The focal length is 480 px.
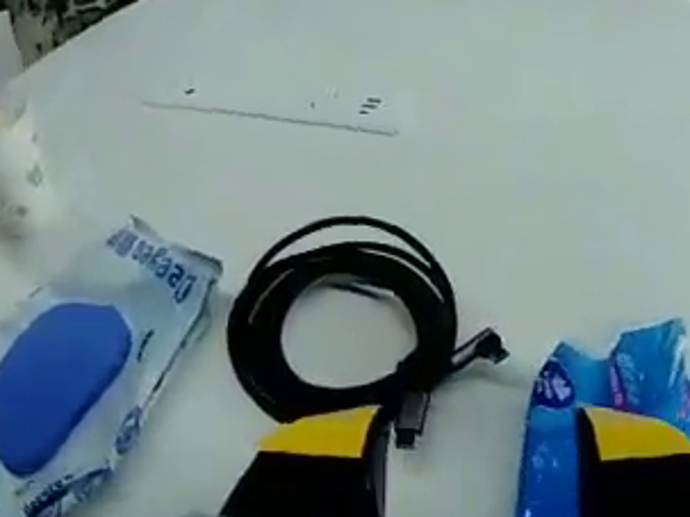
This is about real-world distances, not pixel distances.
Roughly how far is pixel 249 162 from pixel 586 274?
0.246 meters

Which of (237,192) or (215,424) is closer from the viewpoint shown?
(215,424)

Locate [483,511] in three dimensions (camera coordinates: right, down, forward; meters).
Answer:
(0.048, 0.102, 0.166)

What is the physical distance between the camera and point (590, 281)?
9.11 inches

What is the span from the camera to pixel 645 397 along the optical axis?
143mm

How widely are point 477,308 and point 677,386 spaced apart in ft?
0.366

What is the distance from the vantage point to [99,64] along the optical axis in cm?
59.4

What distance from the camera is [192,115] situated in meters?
0.422

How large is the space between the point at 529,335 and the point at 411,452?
8.1 centimetres

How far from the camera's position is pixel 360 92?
40.6cm

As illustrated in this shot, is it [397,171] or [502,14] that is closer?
[397,171]

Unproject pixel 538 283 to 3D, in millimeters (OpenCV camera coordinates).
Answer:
(100, 15, 237)

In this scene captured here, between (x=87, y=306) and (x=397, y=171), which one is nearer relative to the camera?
(x=87, y=306)

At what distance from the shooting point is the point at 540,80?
38.9 cm

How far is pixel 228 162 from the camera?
1.173ft

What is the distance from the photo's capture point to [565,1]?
554mm

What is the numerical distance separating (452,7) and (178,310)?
0.519 meters

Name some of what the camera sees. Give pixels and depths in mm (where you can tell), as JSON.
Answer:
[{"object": "flat white socket panel", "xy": [276, 105], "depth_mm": 408}, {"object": "cable", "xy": [347, 304]}, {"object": "wipes pack", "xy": [55, 381]}, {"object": "table", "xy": [682, 121], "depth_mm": 319}]
